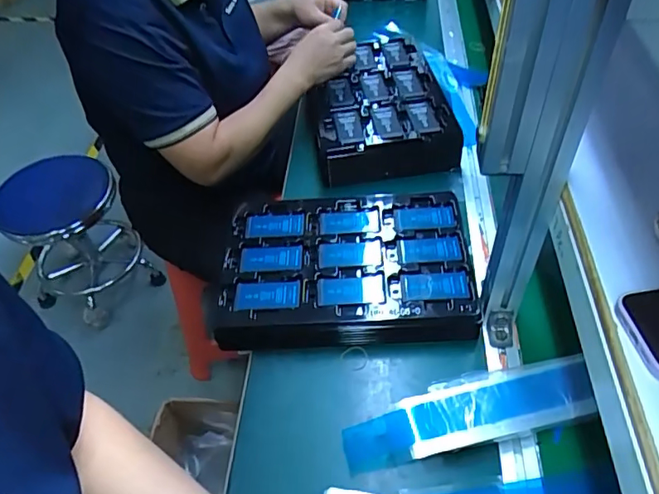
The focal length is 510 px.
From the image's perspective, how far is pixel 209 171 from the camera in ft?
2.929

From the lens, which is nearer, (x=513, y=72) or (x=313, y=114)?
(x=513, y=72)

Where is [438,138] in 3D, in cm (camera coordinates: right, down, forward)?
(17.0, -16.8, 80.6)

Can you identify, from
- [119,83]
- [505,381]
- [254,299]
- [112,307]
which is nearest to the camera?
[505,381]

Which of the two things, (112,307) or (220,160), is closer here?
(220,160)

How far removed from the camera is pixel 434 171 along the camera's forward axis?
2.757 feet

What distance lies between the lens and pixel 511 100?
0.430 metres

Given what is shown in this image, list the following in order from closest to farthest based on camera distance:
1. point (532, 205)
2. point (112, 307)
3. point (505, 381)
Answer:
1. point (532, 205)
2. point (505, 381)
3. point (112, 307)

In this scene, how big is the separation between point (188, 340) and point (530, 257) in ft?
3.443

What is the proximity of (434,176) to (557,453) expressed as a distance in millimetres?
455

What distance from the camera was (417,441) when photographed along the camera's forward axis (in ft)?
1.739

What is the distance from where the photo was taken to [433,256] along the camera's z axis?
0.681m

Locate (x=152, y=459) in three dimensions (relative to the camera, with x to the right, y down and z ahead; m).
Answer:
(-0.111, 0.134, 0.320)

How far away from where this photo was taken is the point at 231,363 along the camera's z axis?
140.4 centimetres

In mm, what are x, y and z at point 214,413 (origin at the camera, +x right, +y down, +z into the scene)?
(-226, 328, 1004)

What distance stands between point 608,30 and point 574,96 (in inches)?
2.25

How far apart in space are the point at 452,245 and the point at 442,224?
0.128 ft

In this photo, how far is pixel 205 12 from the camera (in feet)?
3.065

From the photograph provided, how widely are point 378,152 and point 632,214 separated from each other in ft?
1.243

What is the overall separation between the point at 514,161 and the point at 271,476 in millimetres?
421

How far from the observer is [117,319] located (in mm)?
1660

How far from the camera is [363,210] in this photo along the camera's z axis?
75.1 cm
